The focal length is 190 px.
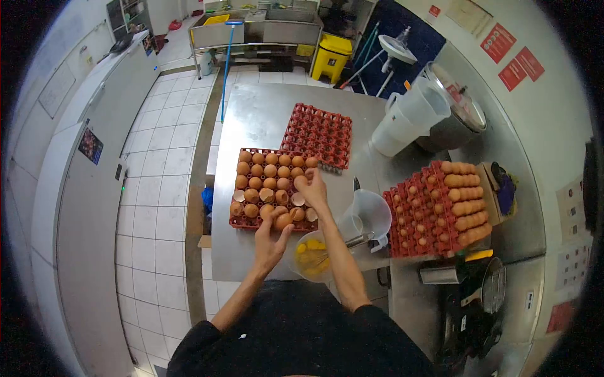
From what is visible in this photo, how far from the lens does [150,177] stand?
136.3 centimetres

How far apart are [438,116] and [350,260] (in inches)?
25.69

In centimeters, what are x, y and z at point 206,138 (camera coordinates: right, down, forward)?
(-87.8, -44.4, 158.1)

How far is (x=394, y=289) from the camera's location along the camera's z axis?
0.663m

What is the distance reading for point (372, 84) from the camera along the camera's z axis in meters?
1.959

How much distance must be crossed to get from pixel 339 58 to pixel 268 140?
5.773ft

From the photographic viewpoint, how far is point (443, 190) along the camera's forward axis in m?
0.460

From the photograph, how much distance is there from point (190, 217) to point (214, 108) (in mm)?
1081

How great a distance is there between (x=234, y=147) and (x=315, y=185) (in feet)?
1.393

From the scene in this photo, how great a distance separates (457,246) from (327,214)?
15.77 inches

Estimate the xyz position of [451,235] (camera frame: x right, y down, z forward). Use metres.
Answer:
(0.425, 0.139, 0.422)

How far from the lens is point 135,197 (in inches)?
49.10

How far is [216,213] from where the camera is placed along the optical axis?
647 mm

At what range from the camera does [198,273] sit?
1222 millimetres

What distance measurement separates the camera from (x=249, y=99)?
851mm

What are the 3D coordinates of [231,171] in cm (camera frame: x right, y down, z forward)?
(-27.0, -6.2, 69.7)

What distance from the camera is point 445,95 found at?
24.48 inches

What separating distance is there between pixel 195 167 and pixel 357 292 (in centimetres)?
160.5
